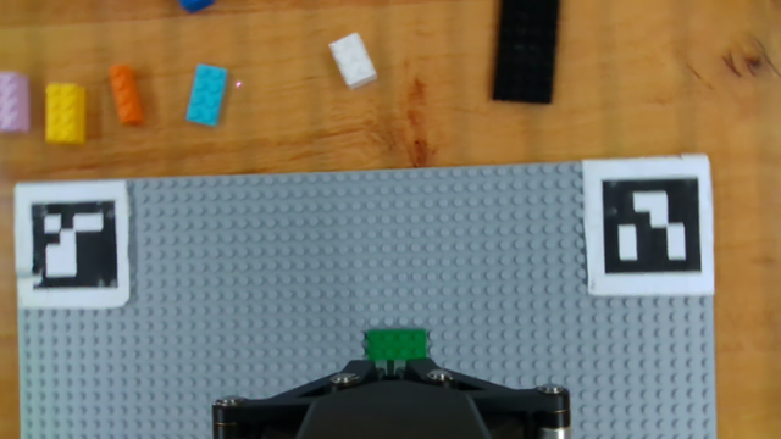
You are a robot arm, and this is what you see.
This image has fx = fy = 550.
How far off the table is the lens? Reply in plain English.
It's 29.7 cm up.
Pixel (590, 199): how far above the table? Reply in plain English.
It's 0.0 cm up.
